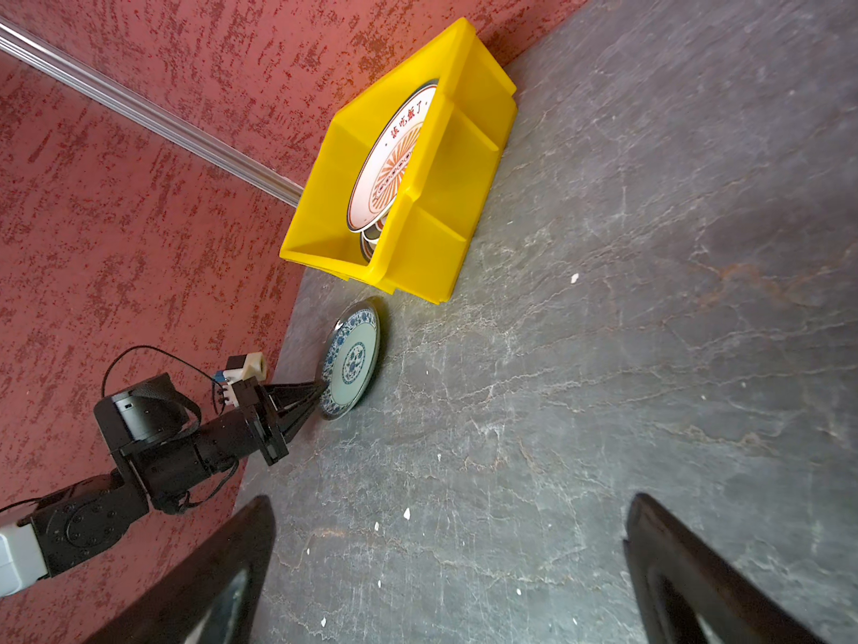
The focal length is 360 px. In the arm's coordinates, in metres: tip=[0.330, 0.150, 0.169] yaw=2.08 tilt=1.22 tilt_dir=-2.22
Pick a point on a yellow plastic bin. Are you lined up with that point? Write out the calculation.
Yellow plastic bin: at (416, 262)
Going straight down, the gripper lands at: (668, 536)
Offset right in the image ~ -0.129 m
Offset up in the image ~ 0.212 m
Image right, in the arm's axes = (cos(yaw), sin(yaw)) = (cos(2.08), sin(2.08)) = (-0.487, 0.873)
Image up, in the arm's axes = (-sin(yaw), cos(yaw)) = (-0.873, -0.487)
Move = offset right * image right + offset up * image up = -0.129 * (-0.487, 0.873) + 0.212 * (-0.873, -0.487) = (-0.122, -0.216) m
New position = tip + move = (0.330, 0.150) + (-0.122, -0.216) = (0.208, -0.066) m
Distance to move = sqrt((-0.122)**2 + (-0.216)**2) = 0.248 m
Lined up (within 0.02 m)? 0.248 >= 0.02, so no
